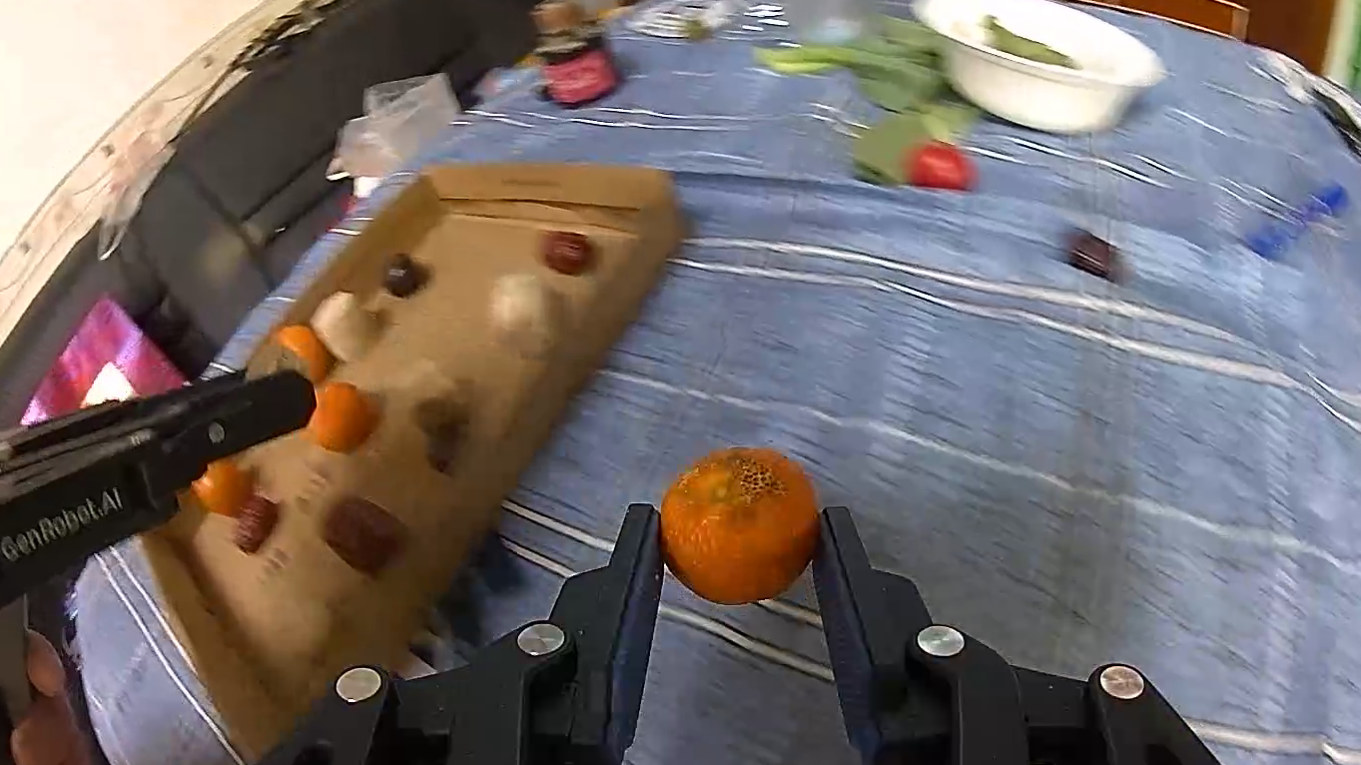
(1) Would moving the red-lidded jar located at (575, 69) a bit to the left, as the camera sees it, bring it sideways closer to the dark fruit located at (1091, 253)?
Solution: No.
(2) Should the operator aim the camera further right or left to push the dark fruit located at (1091, 253) out of the frame sooner?
Solution: Left.
(3) With the origin at the red tomato located at (941, 164) and x increasing to the right in the image, is the red-lidded jar located at (575, 69)'s x coordinate positive or negative?
Solution: Negative.
(4) If this photo were rotated 180 degrees, which would then sit nearer the top edge, the dark fruit located at (1091, 253) or the red-lidded jar located at (575, 69)?
Solution: The dark fruit.
